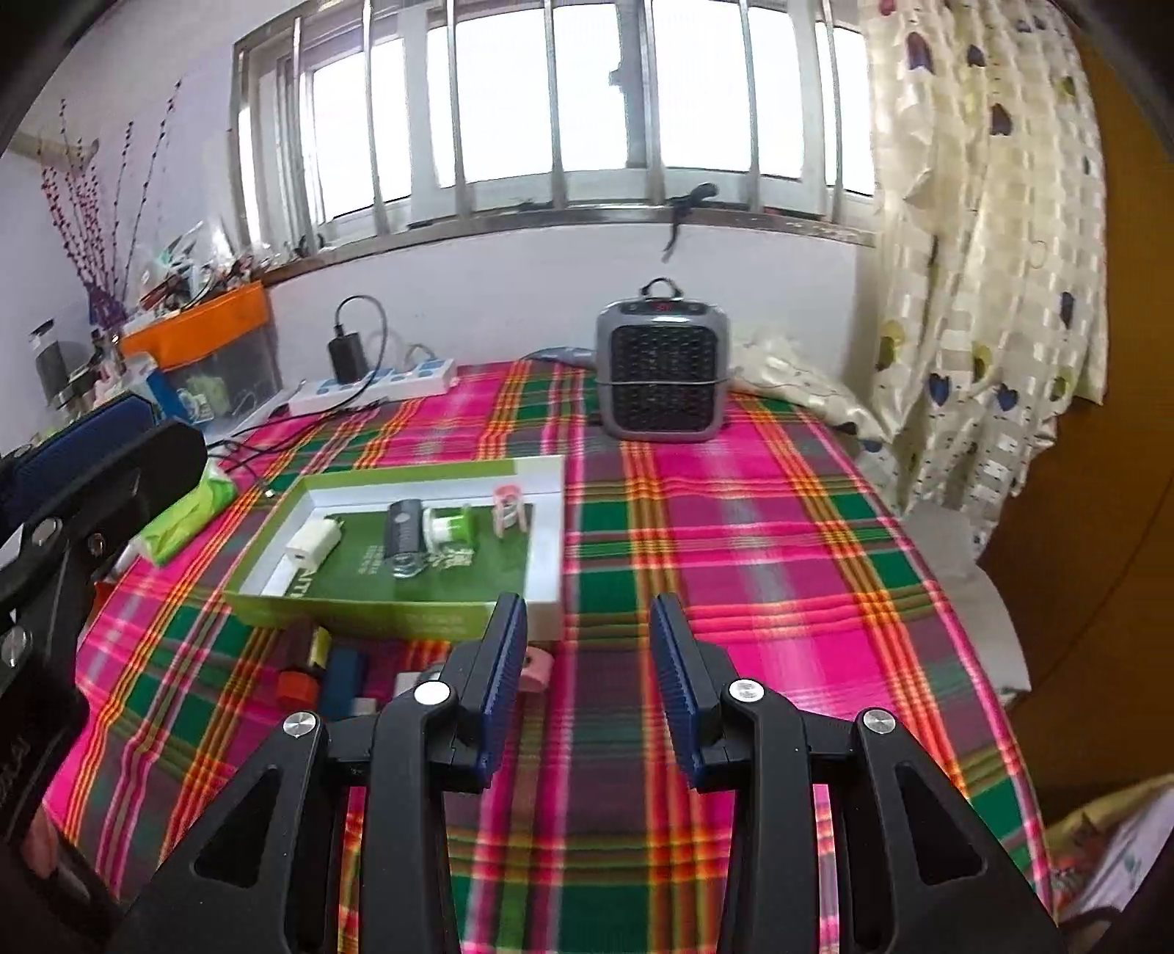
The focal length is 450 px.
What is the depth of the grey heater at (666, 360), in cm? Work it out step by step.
Actual span ≈ 11.7 cm
Opposite edges: (594, 358), (728, 362)
Span in the image = √((728 - 594)² + (362 - 358)²) = 134 px
Distance from the camera = focal length · actual span / span in the image = 450 · 11.7 / 134 = 39.3 cm
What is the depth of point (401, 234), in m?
0.553
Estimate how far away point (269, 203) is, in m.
0.562
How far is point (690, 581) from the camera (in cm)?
27.8
